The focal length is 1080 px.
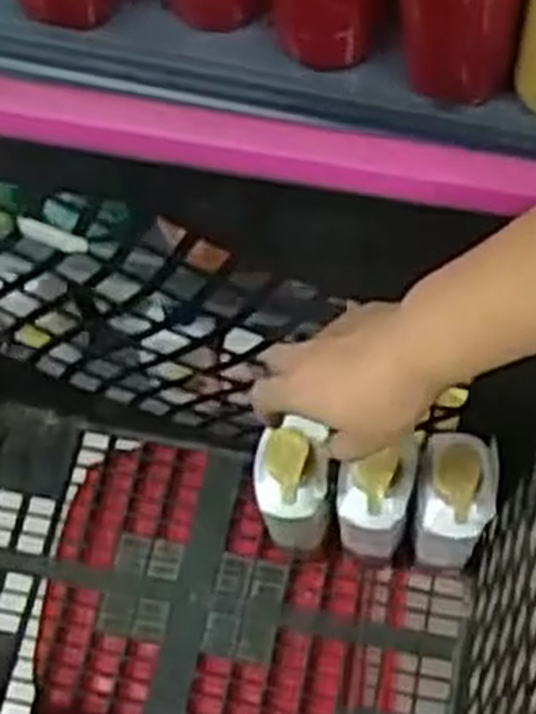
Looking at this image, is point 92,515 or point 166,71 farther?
point 92,515

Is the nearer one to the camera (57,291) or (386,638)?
(57,291)

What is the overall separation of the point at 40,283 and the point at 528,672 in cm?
40.3

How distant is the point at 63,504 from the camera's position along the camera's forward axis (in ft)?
3.106

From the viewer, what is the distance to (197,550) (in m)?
0.921

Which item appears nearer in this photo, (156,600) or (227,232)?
(227,232)

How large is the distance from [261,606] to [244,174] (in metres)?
0.449

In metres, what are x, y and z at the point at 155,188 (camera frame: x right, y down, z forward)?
(-0.062, -0.094, 0.604)

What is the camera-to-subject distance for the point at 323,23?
653 millimetres

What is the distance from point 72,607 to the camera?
913mm

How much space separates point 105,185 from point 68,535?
16.31 inches

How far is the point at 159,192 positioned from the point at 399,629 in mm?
455

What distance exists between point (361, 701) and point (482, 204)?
481mm

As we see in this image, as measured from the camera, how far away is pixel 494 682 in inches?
29.33

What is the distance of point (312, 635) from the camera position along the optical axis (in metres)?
0.897

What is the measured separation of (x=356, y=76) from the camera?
68.1 cm

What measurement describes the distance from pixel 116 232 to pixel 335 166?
0.170m

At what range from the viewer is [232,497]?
0.939m

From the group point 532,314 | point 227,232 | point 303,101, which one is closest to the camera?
point 532,314

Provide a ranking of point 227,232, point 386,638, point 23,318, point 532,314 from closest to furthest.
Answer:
point 532,314, point 227,232, point 23,318, point 386,638

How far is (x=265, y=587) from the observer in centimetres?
90.9

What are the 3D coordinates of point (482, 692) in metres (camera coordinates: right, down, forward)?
(0.156, 0.242, 0.783)

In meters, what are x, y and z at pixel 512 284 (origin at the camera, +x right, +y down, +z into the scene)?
(0.107, -0.032, 0.468)
